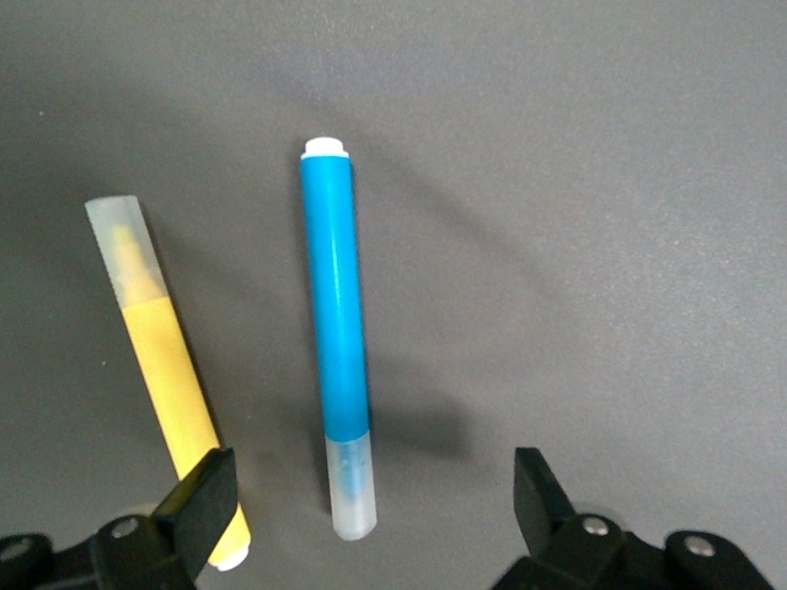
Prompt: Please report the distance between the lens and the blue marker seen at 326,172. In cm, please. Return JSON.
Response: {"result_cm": 14.5}

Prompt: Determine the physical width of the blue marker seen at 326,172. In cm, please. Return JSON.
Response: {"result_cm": 1.5}

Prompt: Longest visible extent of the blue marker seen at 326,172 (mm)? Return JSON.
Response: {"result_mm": 135}

